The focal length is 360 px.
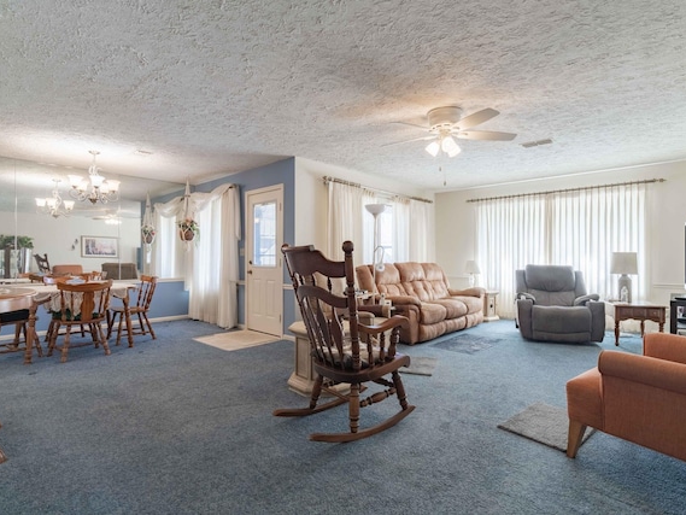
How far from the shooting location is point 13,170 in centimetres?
502

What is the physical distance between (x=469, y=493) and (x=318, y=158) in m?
4.22

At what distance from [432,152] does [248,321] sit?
3666 mm

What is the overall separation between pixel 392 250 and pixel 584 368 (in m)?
3.46

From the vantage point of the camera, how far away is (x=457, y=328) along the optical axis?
16.8 ft

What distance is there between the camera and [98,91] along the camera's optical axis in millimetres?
2940

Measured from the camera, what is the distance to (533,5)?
6.13 ft

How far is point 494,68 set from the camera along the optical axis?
2.52 m

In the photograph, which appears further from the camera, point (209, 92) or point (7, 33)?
point (209, 92)

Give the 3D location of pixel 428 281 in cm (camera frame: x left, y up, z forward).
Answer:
(-141, -40, 587)

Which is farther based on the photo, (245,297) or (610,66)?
(245,297)

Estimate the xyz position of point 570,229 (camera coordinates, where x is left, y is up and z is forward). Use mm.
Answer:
(-3640, 442, 5631)

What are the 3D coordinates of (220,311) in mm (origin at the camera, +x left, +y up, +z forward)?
(1936, -859, 5779)

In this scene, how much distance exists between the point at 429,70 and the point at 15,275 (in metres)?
5.82

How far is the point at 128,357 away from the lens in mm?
3996

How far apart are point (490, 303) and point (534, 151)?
2712 millimetres

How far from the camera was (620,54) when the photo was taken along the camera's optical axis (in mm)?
2311

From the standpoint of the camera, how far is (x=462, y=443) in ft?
6.80

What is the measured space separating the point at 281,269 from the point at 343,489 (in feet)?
11.4

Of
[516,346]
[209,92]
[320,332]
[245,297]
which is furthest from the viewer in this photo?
[245,297]

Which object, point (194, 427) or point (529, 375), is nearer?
point (194, 427)

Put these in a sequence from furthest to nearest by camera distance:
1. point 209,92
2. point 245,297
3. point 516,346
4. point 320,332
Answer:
1. point 245,297
2. point 516,346
3. point 209,92
4. point 320,332

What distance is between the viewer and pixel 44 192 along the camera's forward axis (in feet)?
17.4
